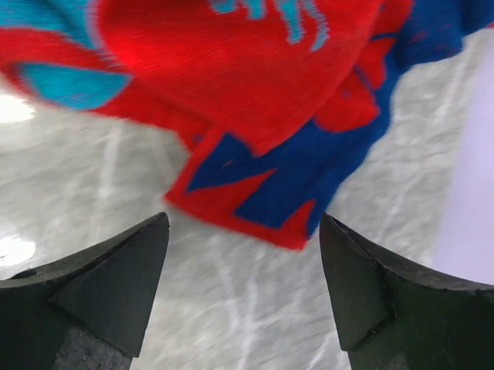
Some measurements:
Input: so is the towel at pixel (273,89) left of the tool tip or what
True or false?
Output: False
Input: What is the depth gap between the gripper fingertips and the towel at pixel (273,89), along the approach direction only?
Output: 2.8cm
